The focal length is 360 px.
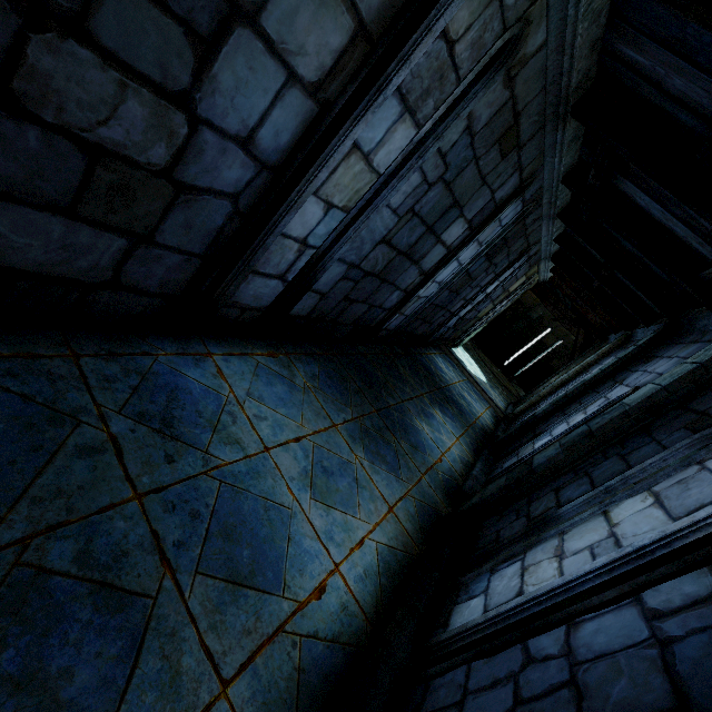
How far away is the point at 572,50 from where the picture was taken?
3281 mm

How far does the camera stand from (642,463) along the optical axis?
2676 millimetres

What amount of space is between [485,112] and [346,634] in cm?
454

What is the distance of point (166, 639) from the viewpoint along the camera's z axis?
5.56 feet

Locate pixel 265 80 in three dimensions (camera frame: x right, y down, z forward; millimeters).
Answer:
(-515, -1563, 2021)

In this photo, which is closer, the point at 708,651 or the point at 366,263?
the point at 708,651

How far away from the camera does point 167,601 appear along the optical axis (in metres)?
1.80

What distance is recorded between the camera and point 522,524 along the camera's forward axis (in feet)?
10.6

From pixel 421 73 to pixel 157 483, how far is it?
3.34m

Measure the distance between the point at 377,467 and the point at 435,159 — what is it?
3.32 m

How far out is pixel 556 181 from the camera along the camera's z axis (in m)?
5.81

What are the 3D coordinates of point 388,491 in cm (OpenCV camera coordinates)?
(36, 147, 388)

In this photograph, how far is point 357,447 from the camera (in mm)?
4023

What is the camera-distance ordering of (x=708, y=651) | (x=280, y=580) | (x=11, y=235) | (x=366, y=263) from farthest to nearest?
(x=366, y=263), (x=280, y=580), (x=11, y=235), (x=708, y=651)

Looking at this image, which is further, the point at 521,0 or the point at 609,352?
the point at 609,352

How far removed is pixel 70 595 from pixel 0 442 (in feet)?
2.69

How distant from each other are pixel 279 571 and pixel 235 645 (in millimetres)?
496

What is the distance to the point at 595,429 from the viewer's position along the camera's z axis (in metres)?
3.66

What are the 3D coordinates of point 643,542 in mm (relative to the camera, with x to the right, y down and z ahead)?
(1517, 983, 1878)

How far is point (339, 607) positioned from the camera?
2477 millimetres

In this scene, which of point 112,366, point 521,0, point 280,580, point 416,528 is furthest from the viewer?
point 416,528

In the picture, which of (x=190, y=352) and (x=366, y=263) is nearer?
(x=190, y=352)

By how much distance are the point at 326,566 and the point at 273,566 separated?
48cm
